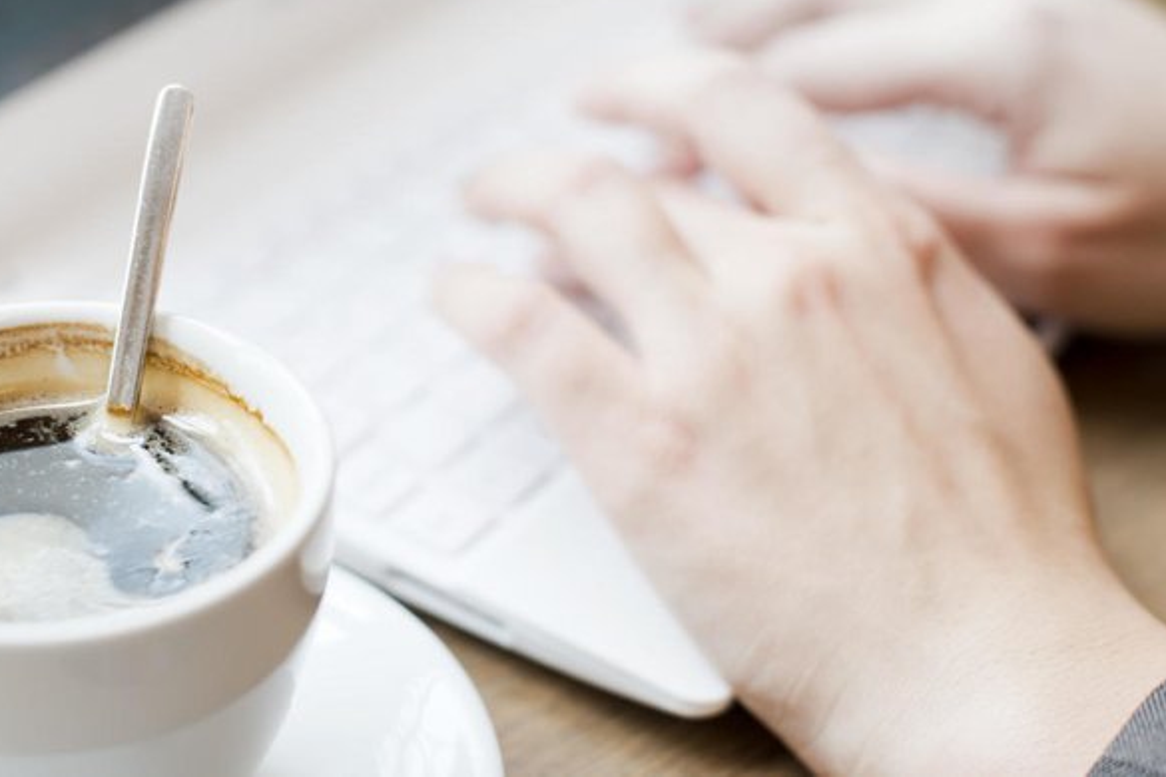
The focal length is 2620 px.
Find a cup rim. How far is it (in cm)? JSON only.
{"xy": [54, 628], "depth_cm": 38.2}
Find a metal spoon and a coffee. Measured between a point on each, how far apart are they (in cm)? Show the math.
Metal spoon: pixel (148, 252), depth ≈ 42.8 cm
Coffee: pixel (40, 485), depth ≈ 42.6 cm
Difference across the image ≈ 4.2 cm
Depth difference = 42.8 - 42.6 = 0.2 cm
Total distance = √(difference across the image² + depth difference²) = √(4.2² + 0.2²) = 4.2 cm
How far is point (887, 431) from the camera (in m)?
0.503
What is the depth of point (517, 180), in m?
0.562
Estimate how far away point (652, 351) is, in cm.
51.4
